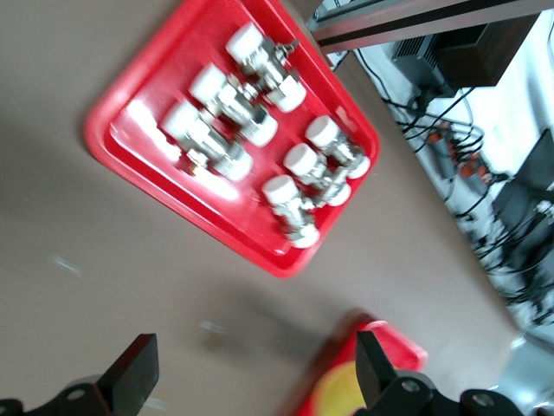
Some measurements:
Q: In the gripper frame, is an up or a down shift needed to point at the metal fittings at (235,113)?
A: The gripper should go up.
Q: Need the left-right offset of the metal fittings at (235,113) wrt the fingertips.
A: It comes to 4.0 centimetres to the left.
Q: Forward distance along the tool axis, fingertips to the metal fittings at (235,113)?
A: It's 22.5 centimetres.
